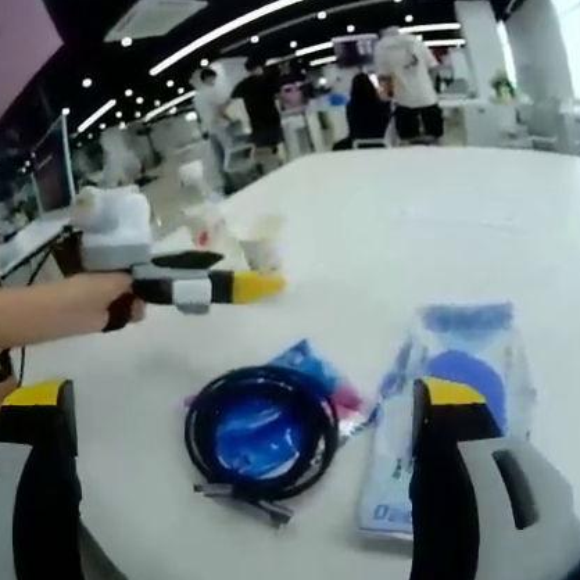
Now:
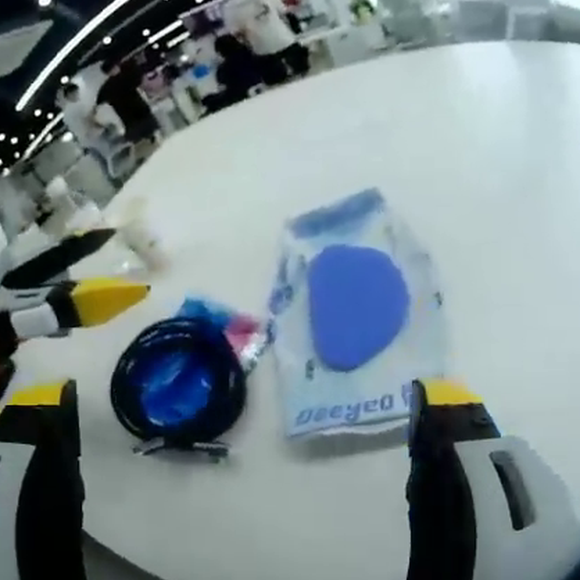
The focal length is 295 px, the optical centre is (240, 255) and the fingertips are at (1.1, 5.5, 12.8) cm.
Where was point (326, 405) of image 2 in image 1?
[403, 508]
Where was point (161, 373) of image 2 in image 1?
[248, 416]
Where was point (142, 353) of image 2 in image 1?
[233, 389]
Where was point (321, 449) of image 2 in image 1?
[385, 547]
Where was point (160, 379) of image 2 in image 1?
[245, 421]
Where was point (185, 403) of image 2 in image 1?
[261, 453]
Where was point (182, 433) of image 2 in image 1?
[248, 484]
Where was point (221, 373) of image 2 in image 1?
[310, 438]
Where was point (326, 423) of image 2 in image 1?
[399, 527]
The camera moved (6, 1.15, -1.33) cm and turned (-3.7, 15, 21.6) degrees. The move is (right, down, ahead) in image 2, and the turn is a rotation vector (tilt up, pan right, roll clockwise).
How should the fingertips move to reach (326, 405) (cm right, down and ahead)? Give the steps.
Match in image 1: (403, 508)
Lens distortion: too large to triangulate
Depth by eye ≈ 15.3 cm
Right of the camera ≈ 5.1 cm
Down from the camera ≈ 8.9 cm
From the fingertips = (right, down, depth) − fingertips = (5.1, 8.9, 15.3) − (1.1, 5.5, 12.8) = (4.0, 3.4, 2.5) cm
Between the fingers? no
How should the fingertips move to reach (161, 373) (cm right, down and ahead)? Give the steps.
Match in image 1: (248, 416)
Lens distortion: too large to triangulate
Depth by eye ≈ 22.1 cm
Right of the camera ≈ -6.4 cm
Down from the camera ≈ 9.7 cm
From the fingertips = (right, down, depth) − fingertips = (-6.4, 9.7, 22.1) − (1.1, 5.5, 12.8) = (-7.5, 4.2, 9.3) cm
Between the fingers? no
